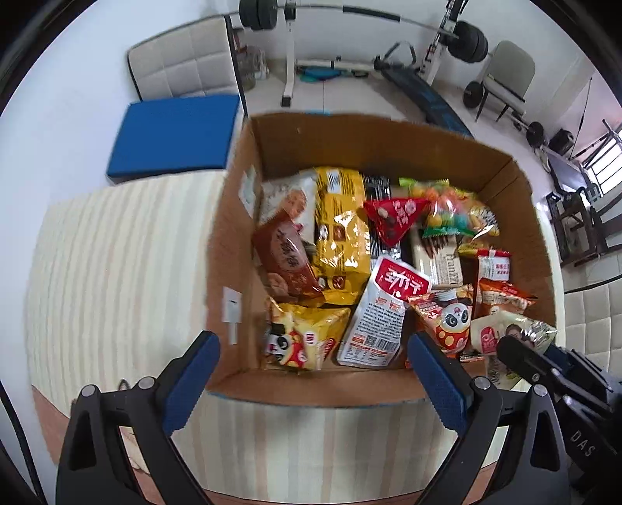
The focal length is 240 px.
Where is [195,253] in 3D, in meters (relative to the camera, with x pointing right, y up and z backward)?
(-0.153, 0.011, -0.283)

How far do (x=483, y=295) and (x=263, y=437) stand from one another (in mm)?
297

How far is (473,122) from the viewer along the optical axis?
4.460 ft

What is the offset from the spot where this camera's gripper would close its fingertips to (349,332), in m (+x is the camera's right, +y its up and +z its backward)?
(0.037, -0.035, -0.101)

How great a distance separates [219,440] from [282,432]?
84 millimetres

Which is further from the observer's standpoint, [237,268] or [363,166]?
[363,166]

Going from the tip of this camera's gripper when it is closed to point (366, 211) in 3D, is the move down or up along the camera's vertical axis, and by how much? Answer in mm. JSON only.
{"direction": "up", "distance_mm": 88}

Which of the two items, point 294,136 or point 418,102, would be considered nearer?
point 294,136

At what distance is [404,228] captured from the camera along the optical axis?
0.756ft

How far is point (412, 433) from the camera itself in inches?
8.90

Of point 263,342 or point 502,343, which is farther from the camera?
point 263,342

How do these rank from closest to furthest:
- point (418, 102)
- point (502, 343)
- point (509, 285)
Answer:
point (502, 343), point (509, 285), point (418, 102)

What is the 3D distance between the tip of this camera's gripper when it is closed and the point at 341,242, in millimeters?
124

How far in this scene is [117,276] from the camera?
26.9 centimetres

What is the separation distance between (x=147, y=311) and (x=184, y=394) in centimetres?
25.5

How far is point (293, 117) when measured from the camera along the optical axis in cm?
20.7

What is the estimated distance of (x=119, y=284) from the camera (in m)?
0.27

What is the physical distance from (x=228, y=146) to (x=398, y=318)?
2.164 ft

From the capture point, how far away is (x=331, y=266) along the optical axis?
0.760ft

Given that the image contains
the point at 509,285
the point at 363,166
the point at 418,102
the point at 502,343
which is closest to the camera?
the point at 502,343

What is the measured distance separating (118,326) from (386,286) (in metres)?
0.36

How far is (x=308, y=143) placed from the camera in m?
0.24

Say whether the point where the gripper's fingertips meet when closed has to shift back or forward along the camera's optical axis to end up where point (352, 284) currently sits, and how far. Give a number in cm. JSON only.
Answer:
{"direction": "forward", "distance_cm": 10.8}

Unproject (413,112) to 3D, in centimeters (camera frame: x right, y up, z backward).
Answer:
(71.1, 106.5, -132.6)

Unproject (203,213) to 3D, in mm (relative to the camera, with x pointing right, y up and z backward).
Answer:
(-151, 68, -299)

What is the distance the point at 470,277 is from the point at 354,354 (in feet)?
0.54

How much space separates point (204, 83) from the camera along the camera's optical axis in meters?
0.59
